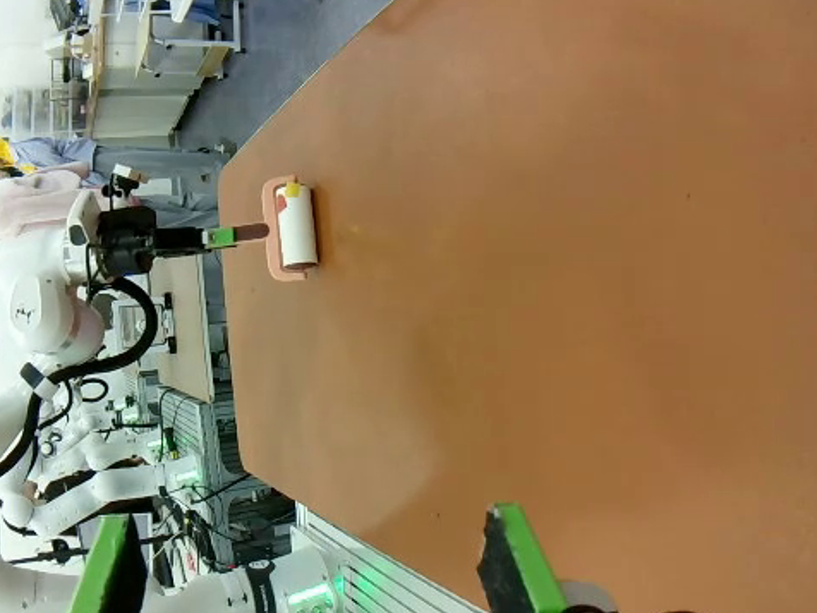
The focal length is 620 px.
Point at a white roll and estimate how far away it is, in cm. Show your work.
Location: (294, 215)
Opposite edges: (291, 182), (300, 268)
Size in the image = √((300 − 291)² + (268 − 182)²) = 86 px
Physical size ≈ 11.1 cm
Distance = focal length × physical size / size in the image = 620 × 11.1 / 86 = 80.0 cm
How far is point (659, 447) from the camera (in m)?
0.350
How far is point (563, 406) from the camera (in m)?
0.428
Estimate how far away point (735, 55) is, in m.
0.256
